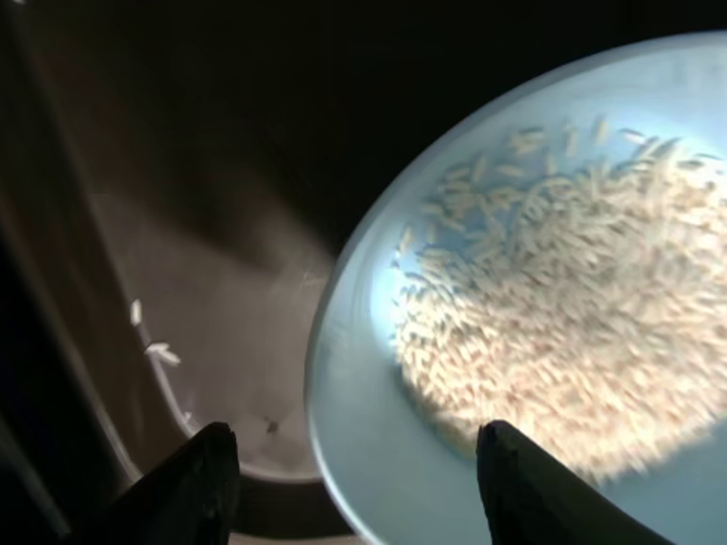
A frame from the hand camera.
Report the horizontal and vertical correction that brings the gripper in line with the light-blue cup. In centimetres, please. right: 8.7 / down: 2.7
how far do the fingers have to go forward to get to the light-blue cup
In centimetres, please. Digits only. 1.1
